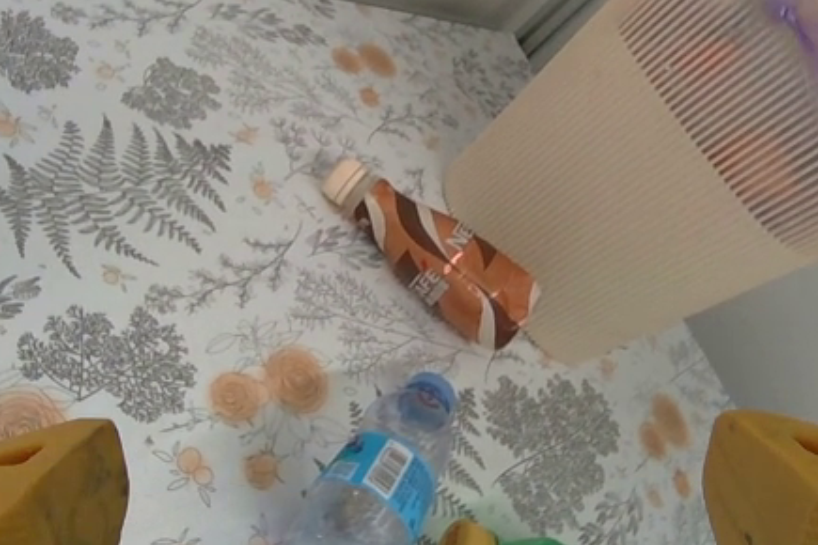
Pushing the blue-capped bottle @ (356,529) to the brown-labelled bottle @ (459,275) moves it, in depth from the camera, farther
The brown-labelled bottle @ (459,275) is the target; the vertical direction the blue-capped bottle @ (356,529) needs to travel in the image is up.
